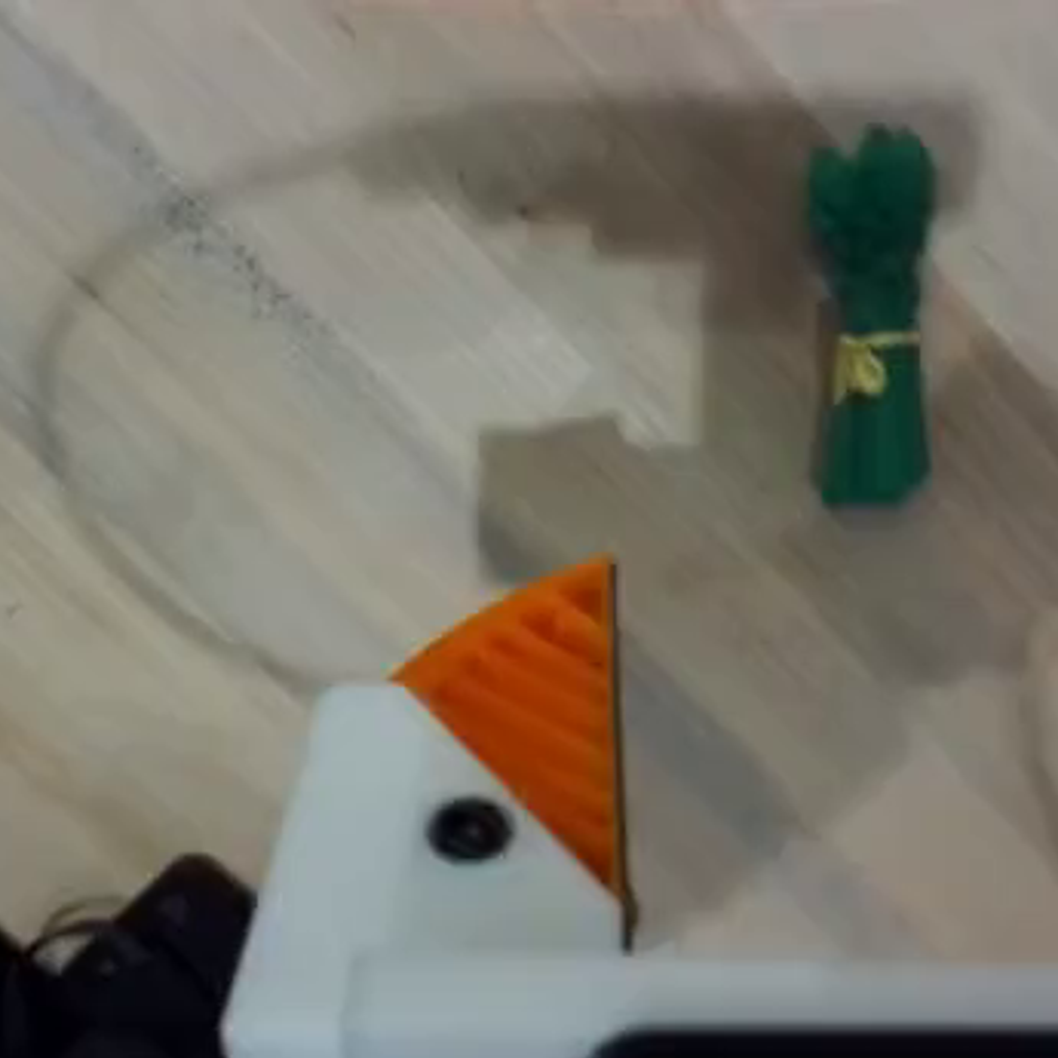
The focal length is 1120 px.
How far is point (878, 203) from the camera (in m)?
0.293
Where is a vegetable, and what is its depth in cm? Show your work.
Location: (875, 323)
Edge pixels: (870, 127), (870, 507)
Span in pixels = 507 - 127 = 380 px
True span ≈ 10.1 cm
Depth = focal length · true span / span in pixels = 1120 · 10.1 / 380 = 29.8 cm
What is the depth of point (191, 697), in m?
0.353
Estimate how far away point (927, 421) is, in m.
0.328
